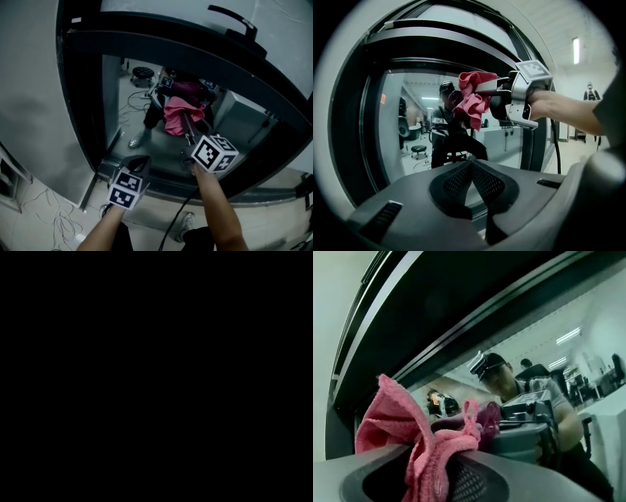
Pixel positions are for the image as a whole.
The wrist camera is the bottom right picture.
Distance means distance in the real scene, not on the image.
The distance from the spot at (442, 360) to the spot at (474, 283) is 4.8 in.
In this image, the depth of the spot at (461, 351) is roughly 7.5 in.
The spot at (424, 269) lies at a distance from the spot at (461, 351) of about 4.9 in.
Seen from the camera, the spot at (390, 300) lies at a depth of 3.2 in.
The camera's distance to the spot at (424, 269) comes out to 2.9 in.
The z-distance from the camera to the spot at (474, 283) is 4.0 in.
